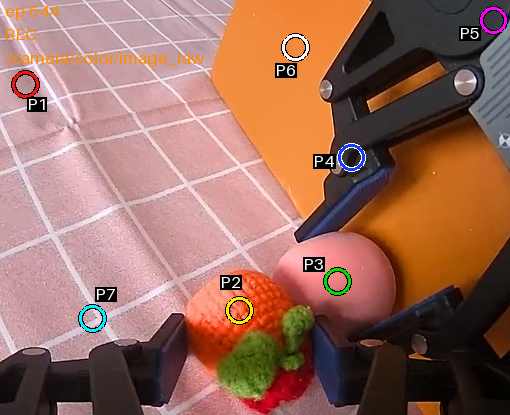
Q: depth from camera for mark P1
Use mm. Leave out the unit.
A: 224
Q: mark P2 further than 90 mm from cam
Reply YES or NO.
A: YES.
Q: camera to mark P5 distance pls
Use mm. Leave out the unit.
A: 98
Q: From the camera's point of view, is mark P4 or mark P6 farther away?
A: mark P6
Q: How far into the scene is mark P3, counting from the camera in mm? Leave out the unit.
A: 159
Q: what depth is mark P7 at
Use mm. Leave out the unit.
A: 150
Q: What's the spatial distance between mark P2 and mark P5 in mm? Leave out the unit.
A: 118
